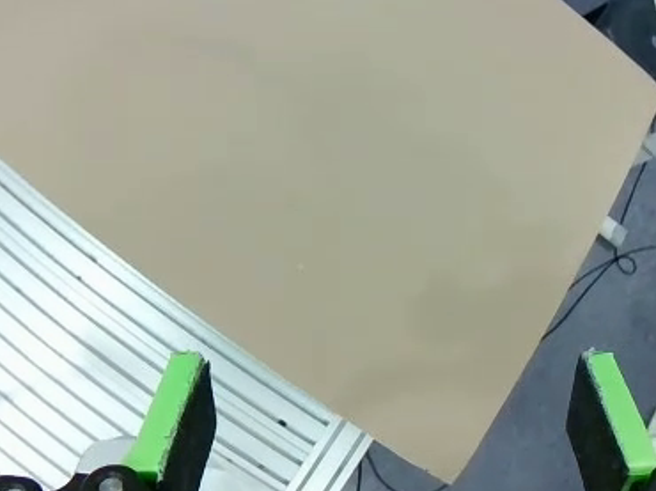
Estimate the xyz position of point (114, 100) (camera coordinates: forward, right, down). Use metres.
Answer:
(0.656, -0.231, -0.153)

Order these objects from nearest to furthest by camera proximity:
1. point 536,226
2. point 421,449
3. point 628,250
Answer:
point 421,449 < point 536,226 < point 628,250

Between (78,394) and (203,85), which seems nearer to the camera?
(203,85)

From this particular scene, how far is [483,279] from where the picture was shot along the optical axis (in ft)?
2.309

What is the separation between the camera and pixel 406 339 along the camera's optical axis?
679 mm

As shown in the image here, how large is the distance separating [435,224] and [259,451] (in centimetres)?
34.9

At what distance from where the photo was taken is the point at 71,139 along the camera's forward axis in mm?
642

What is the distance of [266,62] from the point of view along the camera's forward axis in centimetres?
69.2

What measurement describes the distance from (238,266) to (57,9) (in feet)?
1.180

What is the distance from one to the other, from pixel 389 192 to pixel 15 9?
18.89 inches

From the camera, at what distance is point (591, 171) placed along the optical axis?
0.751 m

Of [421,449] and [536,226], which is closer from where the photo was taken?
[421,449]

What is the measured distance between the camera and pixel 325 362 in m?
0.660

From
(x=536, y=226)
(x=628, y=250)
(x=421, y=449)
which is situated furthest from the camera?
(x=628, y=250)

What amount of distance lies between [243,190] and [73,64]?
238mm

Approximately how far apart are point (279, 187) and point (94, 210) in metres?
0.196

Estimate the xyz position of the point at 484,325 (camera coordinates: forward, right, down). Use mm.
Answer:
(697, 173, 90)

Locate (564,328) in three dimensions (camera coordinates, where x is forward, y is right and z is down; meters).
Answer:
(1.677, 0.645, 0.235)

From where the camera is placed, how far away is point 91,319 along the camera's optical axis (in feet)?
2.472

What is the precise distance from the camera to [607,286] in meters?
1.718

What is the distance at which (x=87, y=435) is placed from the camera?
733 mm

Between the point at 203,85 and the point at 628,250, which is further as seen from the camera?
the point at 628,250

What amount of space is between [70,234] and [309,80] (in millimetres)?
353
